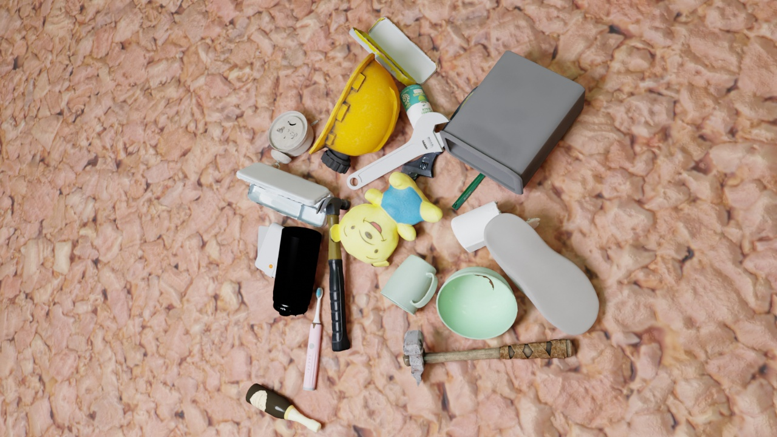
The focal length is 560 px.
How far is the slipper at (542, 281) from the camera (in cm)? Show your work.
Opposite edges: (490, 219), (594, 324)
True span across the line of sight ≈ 27.6 cm
Span in the image = √((594 − 490)² + (324 − 219)²) = 148 px
Depth = focal length × true span / span in the image = 560 × 27.6 / 148 = 104.4 cm
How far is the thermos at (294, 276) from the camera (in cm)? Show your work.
Opposite edges: (303, 227), (288, 316)
True span across the line of sight ≈ 19.7 cm
Span in the image = √((303 − 288)² + (316 − 227)²) = 90 px
Depth = focal length × true span / span in the image = 560 × 19.7 / 90 = 122.6 cm
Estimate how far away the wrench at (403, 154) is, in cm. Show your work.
Opposite edges: (352, 189), (443, 114)
True span across the line of sight ≈ 25.6 cm
Span in the image = √((443 − 352)² + (189 − 114)²) = 118 px
Depth = focal length × true span / span in the image = 560 × 25.6 / 118 = 121.5 cm
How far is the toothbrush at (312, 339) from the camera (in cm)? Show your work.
Opposite edges: (320, 288), (308, 390)
True span across the line of sight ≈ 22.7 cm
Span in the image = √((320 − 308)² + (390 − 288)²) = 103 px
Depth = focal length × true span / span in the image = 560 × 22.7 / 103 = 123.4 cm
